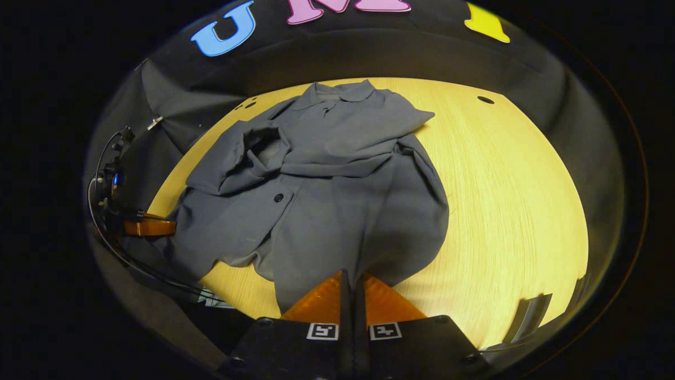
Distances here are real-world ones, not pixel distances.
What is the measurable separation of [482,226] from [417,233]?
8.8cm

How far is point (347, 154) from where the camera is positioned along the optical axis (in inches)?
9.45

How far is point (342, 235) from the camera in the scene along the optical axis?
0.176 metres

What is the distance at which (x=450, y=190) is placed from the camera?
0.201 m

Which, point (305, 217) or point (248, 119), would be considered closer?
point (305, 217)

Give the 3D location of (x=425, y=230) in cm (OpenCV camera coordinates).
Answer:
(8.6, 4.5, 16.0)

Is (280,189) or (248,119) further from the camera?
(248,119)

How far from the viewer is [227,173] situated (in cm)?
24.5

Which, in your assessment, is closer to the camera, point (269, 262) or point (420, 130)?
point (269, 262)

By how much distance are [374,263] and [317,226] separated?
75mm

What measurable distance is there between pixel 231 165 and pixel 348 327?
27.5 cm

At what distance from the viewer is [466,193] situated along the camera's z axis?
191 millimetres

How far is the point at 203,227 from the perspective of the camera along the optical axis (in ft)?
0.759

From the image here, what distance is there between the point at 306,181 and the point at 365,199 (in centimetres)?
8.7

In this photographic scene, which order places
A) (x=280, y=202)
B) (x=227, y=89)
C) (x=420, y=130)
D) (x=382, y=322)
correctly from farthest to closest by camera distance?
(x=227, y=89), (x=420, y=130), (x=280, y=202), (x=382, y=322)

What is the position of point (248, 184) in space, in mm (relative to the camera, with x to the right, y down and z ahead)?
(-136, -10, 254)

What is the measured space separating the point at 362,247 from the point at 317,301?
7.9 cm

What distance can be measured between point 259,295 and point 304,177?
7.24 inches

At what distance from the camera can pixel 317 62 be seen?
485 millimetres

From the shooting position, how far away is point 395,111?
29.4cm

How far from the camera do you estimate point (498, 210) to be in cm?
16.3

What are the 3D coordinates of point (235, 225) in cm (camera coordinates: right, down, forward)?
(-14.3, 5.3, 22.0)

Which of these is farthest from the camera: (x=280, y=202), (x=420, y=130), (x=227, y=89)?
(x=227, y=89)
